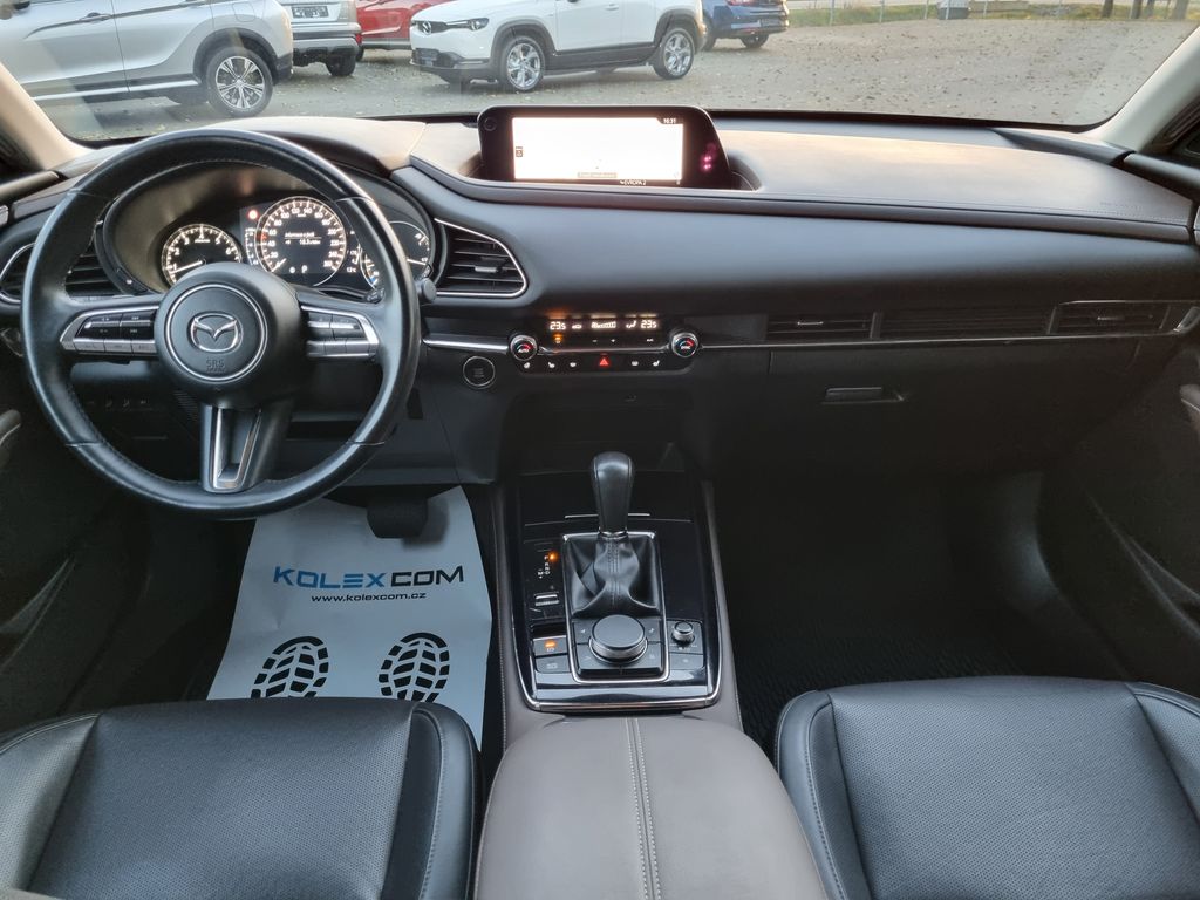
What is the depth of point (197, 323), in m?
0.821
